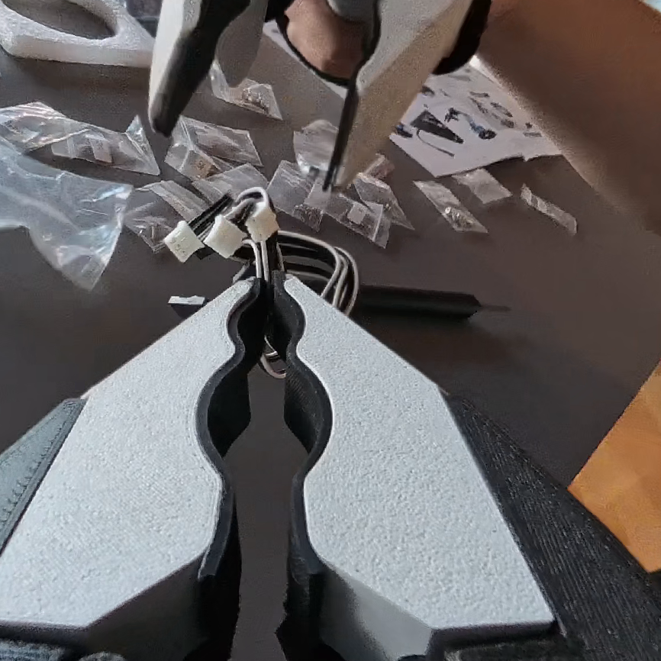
### How far is the large empty bag @ (9, 193) to the spot at (493, 398)? Use a full sentence.
The Euclidean distance from the large empty bag @ (9, 193) to the spot at (493, 398) measures 26.7 cm.

### How far is the spot at (616, 495) to the spot at (572, 513)? Use a full sentence.
The Euclidean distance from the spot at (616, 495) to the spot at (572, 513) measures 243.0 cm.

### How far is the spot at (595, 424) to the spot at (156, 106)? Use a full sentence.
The Euclidean distance from the spot at (595, 424) to the spot at (156, 106) measures 32.4 cm.

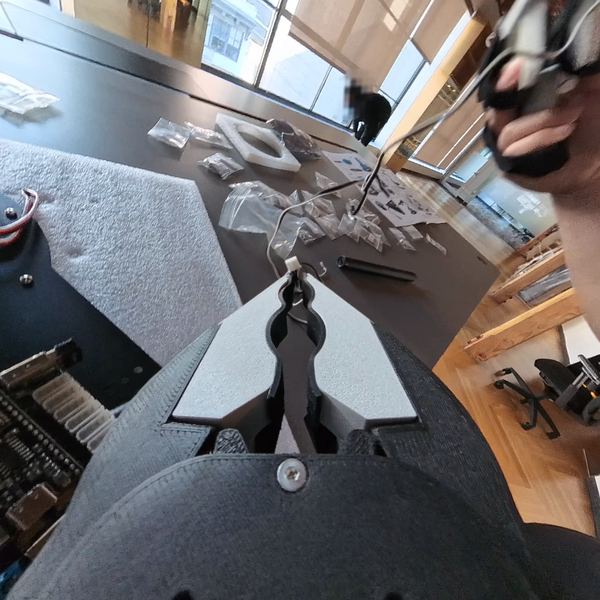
### How far is the circuit board @ (29, 435) to the dark table @ (406, 311)? Use a full sentence.
The Euclidean distance from the circuit board @ (29, 435) to the dark table @ (406, 311) measures 36.4 cm.

### How far is the grey foam sheet @ (130, 247) to the black cylinder @ (377, 270)? Use a full sentence.
The Euclidean distance from the grey foam sheet @ (130, 247) to the black cylinder @ (377, 270) measures 29.5 cm.

### How far is the spot at (7, 331) to the spot at (27, 501)? Use a full sentence.
The Euclidean distance from the spot at (7, 331) to the spot at (27, 501) measures 9.2 cm.

